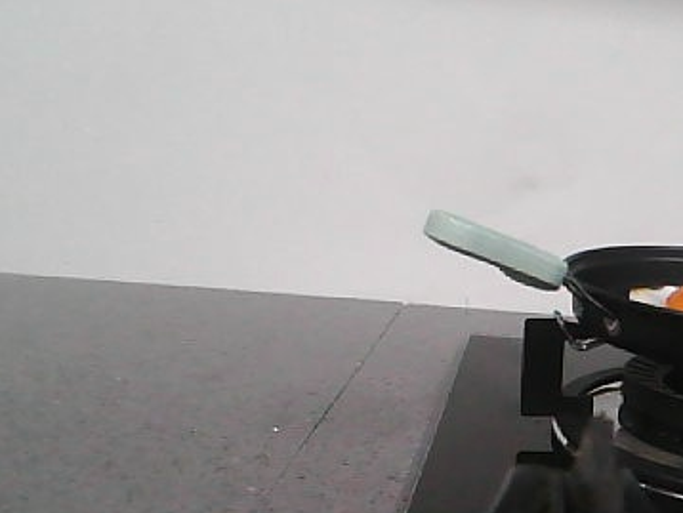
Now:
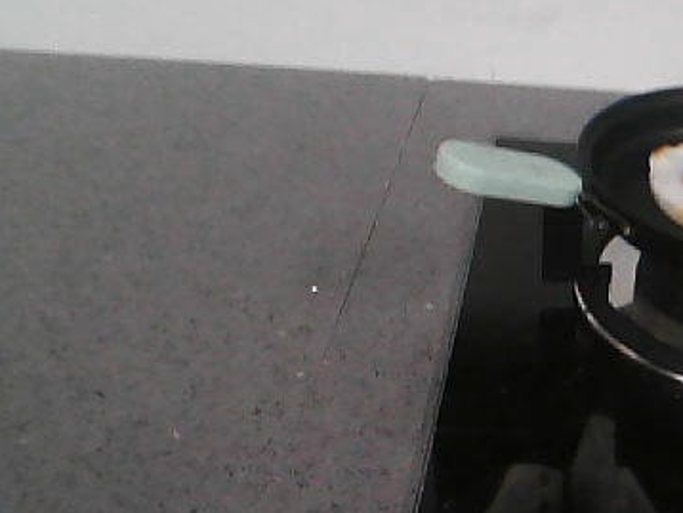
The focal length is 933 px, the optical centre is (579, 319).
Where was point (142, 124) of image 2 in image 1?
[111, 320]
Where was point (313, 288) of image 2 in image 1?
[275, 429]
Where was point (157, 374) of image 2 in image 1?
[91, 484]
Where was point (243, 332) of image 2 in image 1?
[193, 457]
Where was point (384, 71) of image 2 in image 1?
[360, 297]
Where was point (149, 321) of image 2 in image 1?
[90, 446]
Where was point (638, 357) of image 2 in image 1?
hidden
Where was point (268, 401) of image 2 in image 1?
[213, 507]
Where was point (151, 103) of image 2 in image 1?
[124, 308]
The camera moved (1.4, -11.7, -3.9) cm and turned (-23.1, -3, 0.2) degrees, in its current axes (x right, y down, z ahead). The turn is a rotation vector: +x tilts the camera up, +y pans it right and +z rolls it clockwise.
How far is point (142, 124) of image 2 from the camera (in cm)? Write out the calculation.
In image 1: (111, 320)
Lens distortion: small
With the camera's turn undone = (111, 320) rotated by (23.1, 3, -0.2) degrees = (134, -71)
Shift in y = -71 − 124 = -195 px
Pixels from centre = -71 − 319 = -390 px
Depth = (focal length × move down − pixels from centre × move ahead) ÷ shift = (933 × (-11.7) − (-390) × (-3.9)) ÷ (-195) = (-10916.1 − 1521) ÷ (-195) = -12437.1 ÷ (-195) = 63.8 cm
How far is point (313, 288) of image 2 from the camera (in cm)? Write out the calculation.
In image 1: (275, 429)
Lens distortion: small
With the camera's turn undone = (275, 429) rotated by (23.1, 3, -0.2) degrees = (319, 47)
Shift in y = 47 − 288 = -241 px
Pixels from centre = 47 − 319 = -272 px
Depth = (focal length × move down − pixels from centre × move ahead) ÷ shift = (933 × (-11.7) − (-272) × (-3.9)) ÷ (-241) = (-10916.1 − 1060.8) ÷ (-241) = -11976.9 ÷ (-241) = 49.7 cm
